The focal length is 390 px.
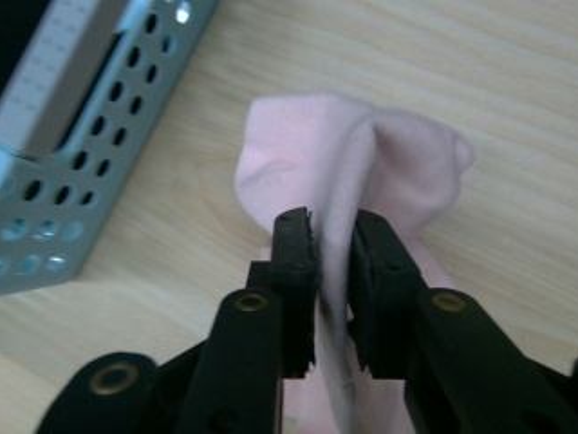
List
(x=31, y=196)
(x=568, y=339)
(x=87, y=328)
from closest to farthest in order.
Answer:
1. (x=31, y=196)
2. (x=568, y=339)
3. (x=87, y=328)

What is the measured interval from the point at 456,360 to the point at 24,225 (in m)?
0.145

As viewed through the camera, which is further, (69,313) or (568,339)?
(69,313)

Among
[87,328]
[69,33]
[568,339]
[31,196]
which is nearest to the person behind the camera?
[69,33]

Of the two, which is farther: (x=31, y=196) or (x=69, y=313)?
(x=69, y=313)

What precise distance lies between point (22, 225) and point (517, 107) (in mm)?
203

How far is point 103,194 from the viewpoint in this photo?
0.175 meters

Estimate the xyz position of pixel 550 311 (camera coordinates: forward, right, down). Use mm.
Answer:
(161, 108, 39)

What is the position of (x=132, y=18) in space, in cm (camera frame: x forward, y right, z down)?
(14.4, -5.8, -7.3)

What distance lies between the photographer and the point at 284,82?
18.3cm

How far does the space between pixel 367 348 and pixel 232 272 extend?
0.107 meters

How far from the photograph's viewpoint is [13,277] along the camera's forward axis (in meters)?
0.146

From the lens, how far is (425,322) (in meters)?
0.068

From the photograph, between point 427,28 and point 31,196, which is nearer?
point 31,196

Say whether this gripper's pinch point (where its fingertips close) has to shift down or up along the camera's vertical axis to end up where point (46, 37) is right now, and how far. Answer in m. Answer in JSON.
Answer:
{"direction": "up", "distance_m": 0.057}

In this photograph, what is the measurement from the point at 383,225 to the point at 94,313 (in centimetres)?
15.2

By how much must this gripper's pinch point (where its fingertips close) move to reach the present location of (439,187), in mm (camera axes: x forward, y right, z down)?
(20, 41, -19)

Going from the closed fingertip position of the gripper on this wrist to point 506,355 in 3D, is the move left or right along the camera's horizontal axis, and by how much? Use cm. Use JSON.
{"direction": "right", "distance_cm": 2.3}

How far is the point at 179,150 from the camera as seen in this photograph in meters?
0.186

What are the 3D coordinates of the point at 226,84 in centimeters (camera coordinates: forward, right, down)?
(18.6, -3.0, -6.3)

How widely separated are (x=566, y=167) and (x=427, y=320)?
141 mm

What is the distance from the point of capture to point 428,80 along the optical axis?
0.573 feet

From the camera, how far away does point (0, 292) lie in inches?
5.63

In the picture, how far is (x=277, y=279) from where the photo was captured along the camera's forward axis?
0.256ft

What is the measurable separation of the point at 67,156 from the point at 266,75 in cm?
9.3

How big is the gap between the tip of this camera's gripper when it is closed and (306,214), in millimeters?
13

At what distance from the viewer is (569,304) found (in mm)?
160
